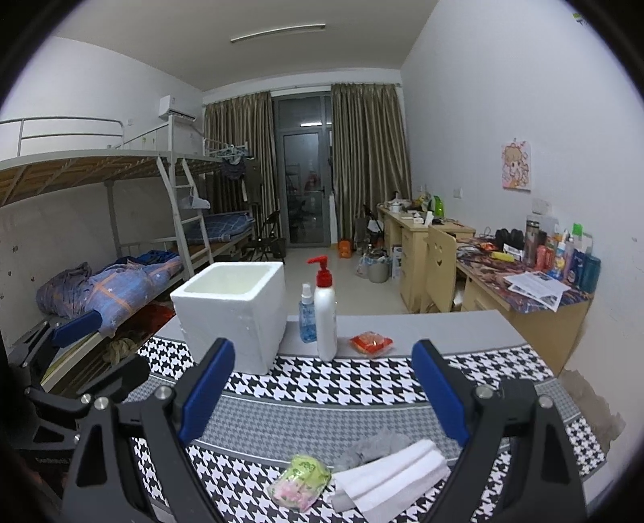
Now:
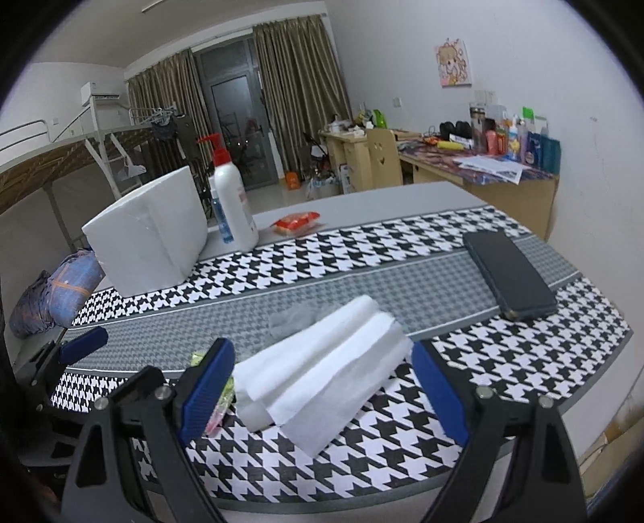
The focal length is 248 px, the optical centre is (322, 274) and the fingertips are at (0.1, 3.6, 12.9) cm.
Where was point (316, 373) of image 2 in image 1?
[390, 485]
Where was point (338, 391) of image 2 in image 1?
[401, 495]
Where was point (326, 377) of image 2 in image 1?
[397, 489]
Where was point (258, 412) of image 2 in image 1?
[346, 501]
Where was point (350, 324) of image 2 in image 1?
[416, 458]
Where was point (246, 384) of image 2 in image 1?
[345, 487]
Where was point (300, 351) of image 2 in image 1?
[383, 471]
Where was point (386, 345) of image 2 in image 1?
[434, 472]
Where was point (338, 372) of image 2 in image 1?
[404, 487]
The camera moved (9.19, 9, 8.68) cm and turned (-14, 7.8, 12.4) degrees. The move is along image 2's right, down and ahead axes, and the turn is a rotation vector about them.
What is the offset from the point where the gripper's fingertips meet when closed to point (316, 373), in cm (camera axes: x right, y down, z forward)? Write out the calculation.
Match in image 1: (390, 485)
Lens distortion: too large to triangulate
Estimated depth ~ 15.3 cm
Right of the camera ~ -0.4 cm
Down from the camera ~ 6.5 cm
From the fingertips = (right, down, depth) - fingertips = (-0.4, 6.5, 15.3) - (0.1, 3.6, 12.9) = (-0.5, 2.9, 2.4) cm
Between the fingers? no
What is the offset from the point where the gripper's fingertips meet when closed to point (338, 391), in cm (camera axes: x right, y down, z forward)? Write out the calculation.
Match in image 1: (401, 495)
Lens distortion: too large to triangulate
Estimated depth ~ 14.8 cm
Right of the camera ~ 1.0 cm
Down from the camera ~ 7.6 cm
From the fingertips = (right, down, depth) - fingertips = (1.0, 7.6, 14.8) - (0.1, 3.6, 12.9) = (0.9, 4.0, 1.9) cm
Between the fingers? no
